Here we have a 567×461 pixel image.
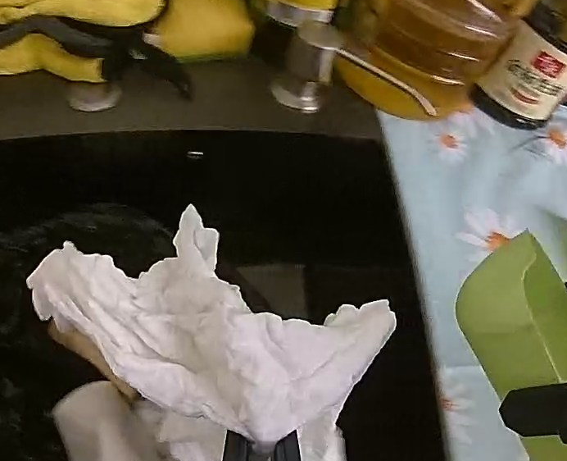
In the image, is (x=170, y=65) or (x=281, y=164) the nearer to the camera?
(x=170, y=65)

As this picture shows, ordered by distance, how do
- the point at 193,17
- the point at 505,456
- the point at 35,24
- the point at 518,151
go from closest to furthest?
the point at 505,456 → the point at 35,24 → the point at 193,17 → the point at 518,151

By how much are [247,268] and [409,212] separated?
20.0 centimetres

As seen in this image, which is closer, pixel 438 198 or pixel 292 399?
pixel 292 399

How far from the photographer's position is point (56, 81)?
12.61 inches

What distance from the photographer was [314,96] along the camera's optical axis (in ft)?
1.13

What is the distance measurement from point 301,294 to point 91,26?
0.985 ft

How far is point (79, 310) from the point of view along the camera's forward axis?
4.54 inches

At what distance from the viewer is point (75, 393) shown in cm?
31.9

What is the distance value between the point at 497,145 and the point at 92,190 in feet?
1.03

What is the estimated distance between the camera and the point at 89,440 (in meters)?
0.29

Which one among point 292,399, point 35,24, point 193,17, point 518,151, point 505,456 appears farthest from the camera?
point 518,151

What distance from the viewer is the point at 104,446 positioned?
0.968 ft

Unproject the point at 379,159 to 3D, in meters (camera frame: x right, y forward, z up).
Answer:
(0.068, 0.355, 0.052)

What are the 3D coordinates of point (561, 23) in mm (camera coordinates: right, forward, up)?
(200, 308, 159)

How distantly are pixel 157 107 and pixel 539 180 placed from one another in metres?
0.30

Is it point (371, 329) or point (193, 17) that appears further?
point (193, 17)

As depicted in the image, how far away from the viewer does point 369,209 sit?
0.38m

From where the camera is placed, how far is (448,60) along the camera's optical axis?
0.32 meters

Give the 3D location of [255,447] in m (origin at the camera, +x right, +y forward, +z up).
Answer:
(-0.006, 0.107, -0.049)

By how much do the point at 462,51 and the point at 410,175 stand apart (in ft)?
0.31

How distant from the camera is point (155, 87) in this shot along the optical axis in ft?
1.09

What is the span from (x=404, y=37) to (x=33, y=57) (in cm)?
25.0
